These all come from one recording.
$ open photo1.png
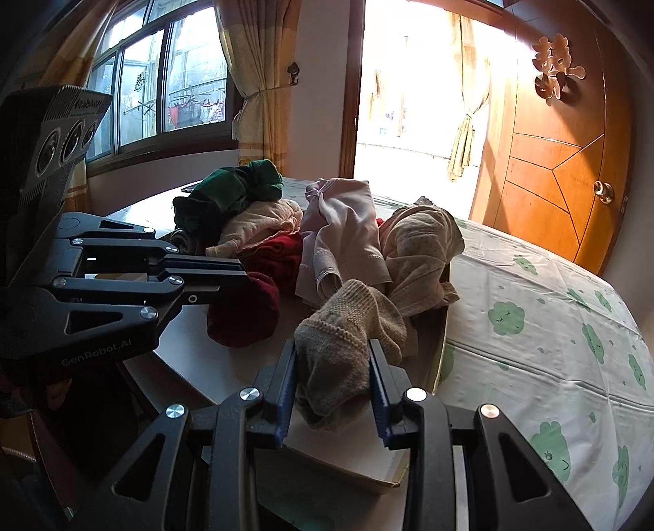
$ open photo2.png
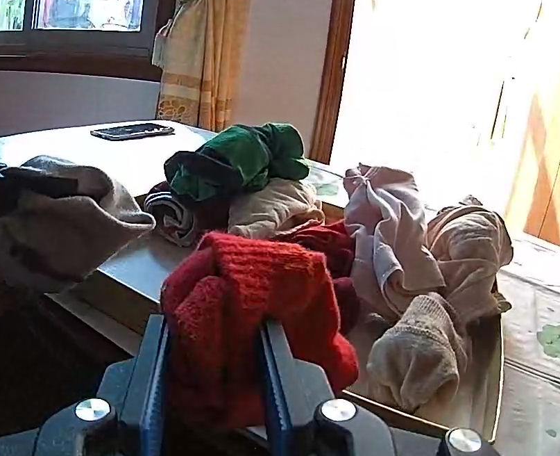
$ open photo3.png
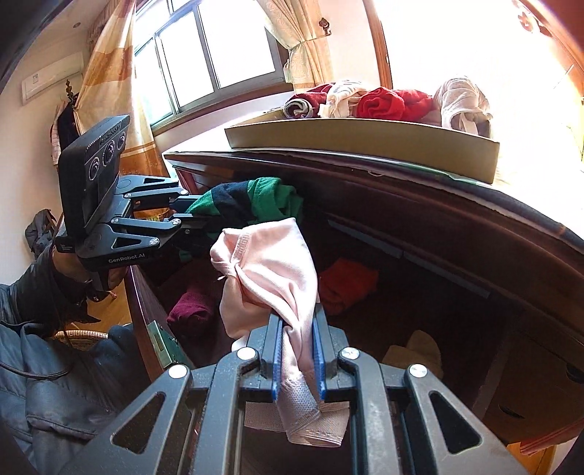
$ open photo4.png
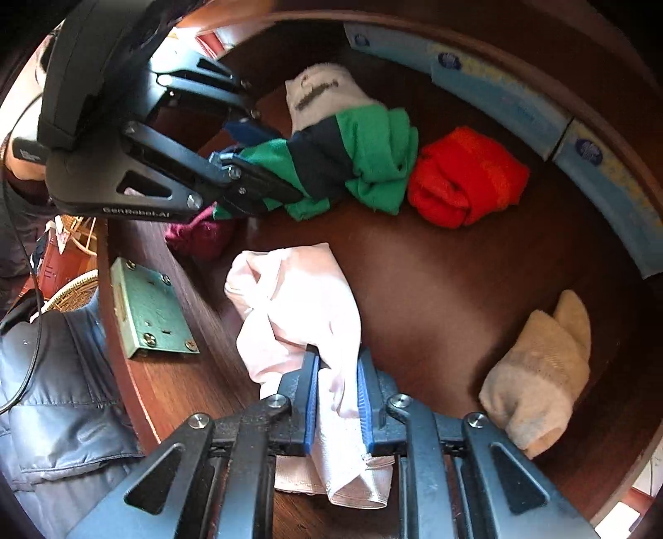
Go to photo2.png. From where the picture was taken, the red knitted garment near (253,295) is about 11 centimetres away.
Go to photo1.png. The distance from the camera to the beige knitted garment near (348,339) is 10 centimetres.
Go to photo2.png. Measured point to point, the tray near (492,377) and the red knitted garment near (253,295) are 15 centimetres apart.
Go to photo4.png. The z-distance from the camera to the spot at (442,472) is 5 centimetres.
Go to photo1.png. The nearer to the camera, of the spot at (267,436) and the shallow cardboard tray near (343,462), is the spot at (267,436).
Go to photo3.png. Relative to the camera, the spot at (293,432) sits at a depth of 8 centimetres.
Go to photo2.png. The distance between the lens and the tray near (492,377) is 19 centimetres.
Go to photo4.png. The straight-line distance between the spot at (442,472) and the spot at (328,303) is 8 centimetres.
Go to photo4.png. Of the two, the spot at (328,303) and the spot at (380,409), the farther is the spot at (328,303).
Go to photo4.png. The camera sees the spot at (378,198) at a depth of 14 centimetres.
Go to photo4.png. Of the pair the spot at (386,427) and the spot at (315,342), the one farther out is the spot at (315,342).
